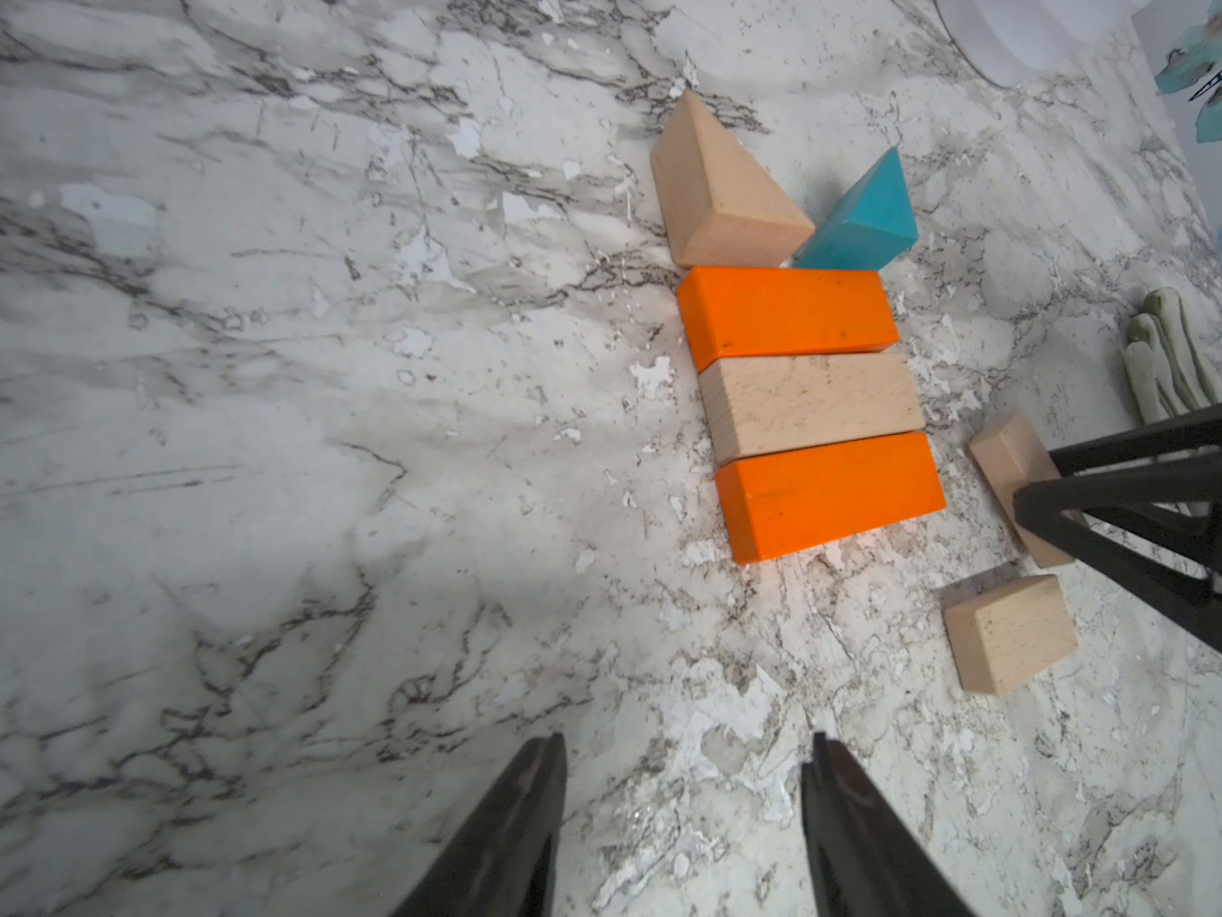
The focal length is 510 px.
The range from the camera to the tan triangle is 15.6 centimetres.
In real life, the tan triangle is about 5.3 centimetres long.
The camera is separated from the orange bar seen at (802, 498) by 16.0 centimetres.
